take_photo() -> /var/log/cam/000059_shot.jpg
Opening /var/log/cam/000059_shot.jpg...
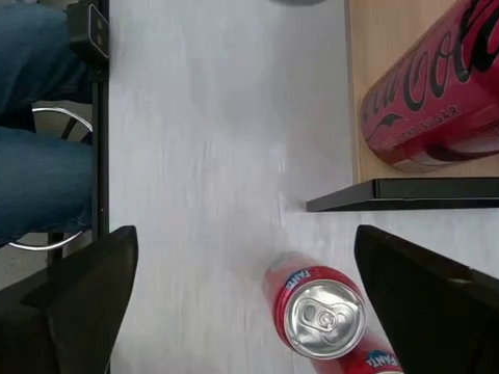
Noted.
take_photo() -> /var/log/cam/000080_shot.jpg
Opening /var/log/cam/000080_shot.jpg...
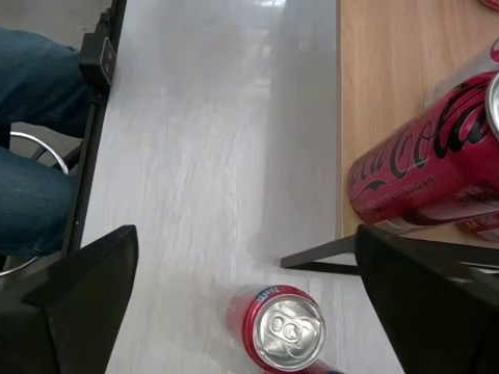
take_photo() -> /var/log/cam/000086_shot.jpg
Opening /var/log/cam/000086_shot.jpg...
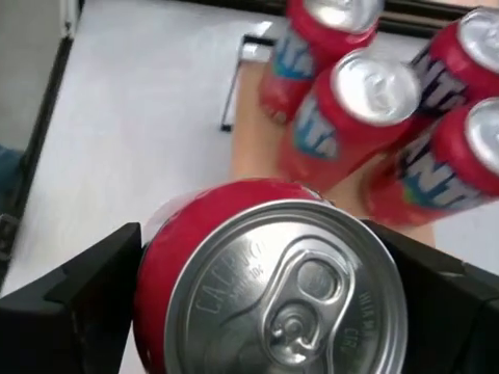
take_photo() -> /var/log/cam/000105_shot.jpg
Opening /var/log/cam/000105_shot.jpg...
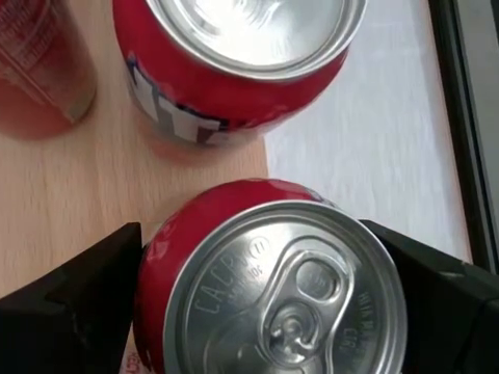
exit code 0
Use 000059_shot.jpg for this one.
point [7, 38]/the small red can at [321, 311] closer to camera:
The small red can at [321, 311]
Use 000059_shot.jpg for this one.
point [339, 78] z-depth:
38 cm
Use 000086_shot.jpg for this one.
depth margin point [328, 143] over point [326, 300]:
17 cm
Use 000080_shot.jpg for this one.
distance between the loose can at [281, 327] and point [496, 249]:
16 cm
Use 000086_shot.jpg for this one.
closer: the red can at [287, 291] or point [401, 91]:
The red can at [287, 291]
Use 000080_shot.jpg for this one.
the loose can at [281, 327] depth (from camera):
25 cm
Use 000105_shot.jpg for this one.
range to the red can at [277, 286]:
6 cm
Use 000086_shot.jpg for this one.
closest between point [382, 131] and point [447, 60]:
Point [382, 131]
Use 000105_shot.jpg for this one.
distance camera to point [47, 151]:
17 cm
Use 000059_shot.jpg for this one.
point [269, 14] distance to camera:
38 cm
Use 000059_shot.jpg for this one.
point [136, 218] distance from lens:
35 cm
